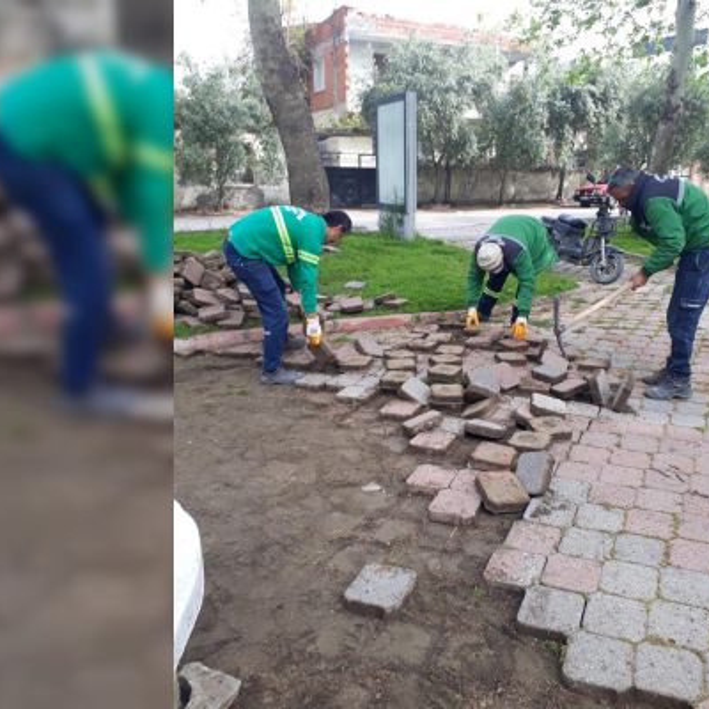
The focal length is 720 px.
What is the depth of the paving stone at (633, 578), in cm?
304.3
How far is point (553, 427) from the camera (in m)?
4.842
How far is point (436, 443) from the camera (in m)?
4.602
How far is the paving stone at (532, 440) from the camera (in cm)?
457.4
